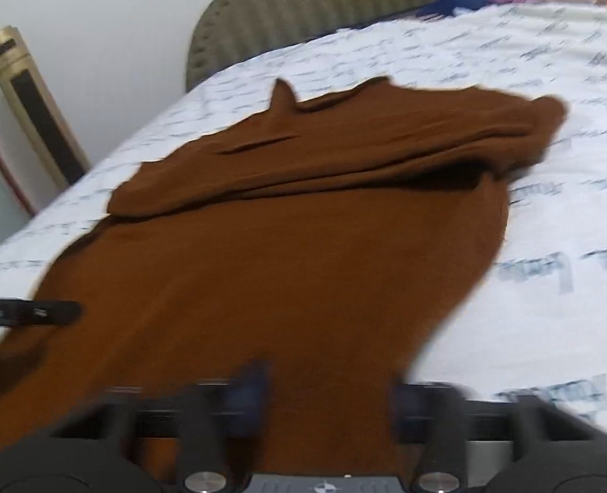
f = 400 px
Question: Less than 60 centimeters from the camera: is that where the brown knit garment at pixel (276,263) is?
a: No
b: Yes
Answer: b

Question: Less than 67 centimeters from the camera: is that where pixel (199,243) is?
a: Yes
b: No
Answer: a

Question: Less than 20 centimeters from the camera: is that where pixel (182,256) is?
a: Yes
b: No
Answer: b

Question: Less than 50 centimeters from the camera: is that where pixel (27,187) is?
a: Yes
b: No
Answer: b

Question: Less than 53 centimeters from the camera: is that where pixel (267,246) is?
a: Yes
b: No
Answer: a

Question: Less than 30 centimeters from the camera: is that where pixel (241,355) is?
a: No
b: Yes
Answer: b

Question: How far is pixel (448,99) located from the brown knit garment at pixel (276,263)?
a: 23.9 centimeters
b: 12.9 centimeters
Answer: a

